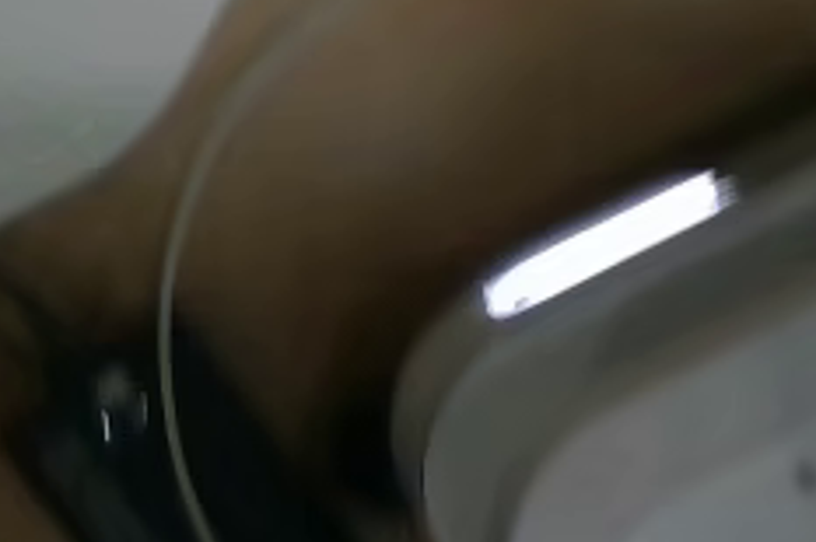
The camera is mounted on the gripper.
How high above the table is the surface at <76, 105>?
0.0 cm
